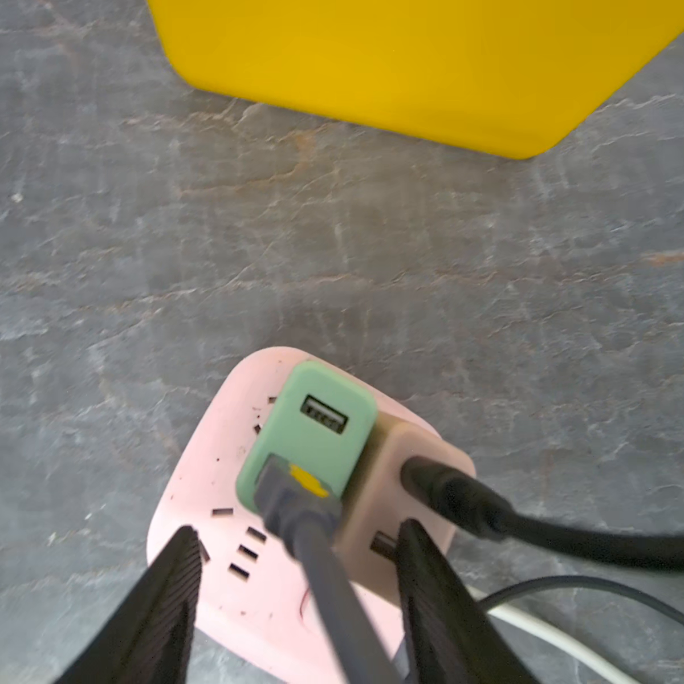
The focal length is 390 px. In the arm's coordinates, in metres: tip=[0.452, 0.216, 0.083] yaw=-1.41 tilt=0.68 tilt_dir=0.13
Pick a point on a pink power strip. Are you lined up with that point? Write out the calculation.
Pink power strip: pixel (256, 609)
Spot straight below the gripper: (291, 552)
Error right in the picture ≈ -0.011 m
Error up in the picture ≈ -0.028 m
Picture right, in the arm's axes = (cos(yaw), sin(yaw)) = (cos(-1.41), sin(-1.41)) = (0.160, -0.987)
Picture up, in the arm's axes = (-sin(yaw), cos(yaw)) = (0.987, 0.160)
Move = error right × picture right + error up × picture up = -0.011 × (0.160, -0.987) + (-0.028) × (0.987, 0.160) = (-0.029, 0.006) m
New position = tip + move = (0.452, 0.216) + (-0.029, 0.006) = (0.423, 0.222) m
Distance to move = √((-0.029)² + 0.006²) = 0.030 m
Lined up (within 0.02 m)? 0.030 ≥ 0.02, so no
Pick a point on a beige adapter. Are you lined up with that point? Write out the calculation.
Beige adapter: pixel (378, 504)
Spot straight below the gripper: (291, 552)
Error right in the picture ≈ 0.020 m
Error up in the picture ≈ 0.011 m
Picture right, in the arm's axes = (cos(yaw), sin(yaw)) = (cos(-1.41), sin(-1.41)) = (0.160, -0.987)
Picture up, in the arm's axes = (-sin(yaw), cos(yaw)) = (0.987, 0.160)
Move = error right × picture right + error up × picture up = 0.020 × (0.160, -0.987) + 0.011 × (0.987, 0.160) = (0.014, -0.018) m
New position = tip + move = (0.452, 0.216) + (0.014, -0.018) = (0.466, 0.198) m
Distance to move = √(0.014² + (-0.018)²) = 0.023 m
Lined up (within 0.02 m)? 0.023 ≥ 0.02, so no
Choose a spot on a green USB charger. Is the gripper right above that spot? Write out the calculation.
Green USB charger: pixel (321, 419)
Spot straight below the gripper: (291, 552)
Error right in the picture ≈ 0.007 m
Error up in the picture ≈ 0.030 m
Picture right, in the arm's axes = (cos(yaw), sin(yaw)) = (cos(-1.41), sin(-1.41)) = (0.160, -0.987)
Picture up, in the arm's axes = (-sin(yaw), cos(yaw)) = (0.987, 0.160)
Move = error right × picture right + error up × picture up = 0.007 × (0.160, -0.987) + 0.030 × (0.987, 0.160) = (0.031, -0.002) m
New position = tip + move = (0.452, 0.216) + (0.031, -0.002) = (0.483, 0.214) m
Distance to move = √(0.031² + (-0.002)²) = 0.031 m
Lined up (within 0.02 m)? 0.031 ≥ 0.02, so no
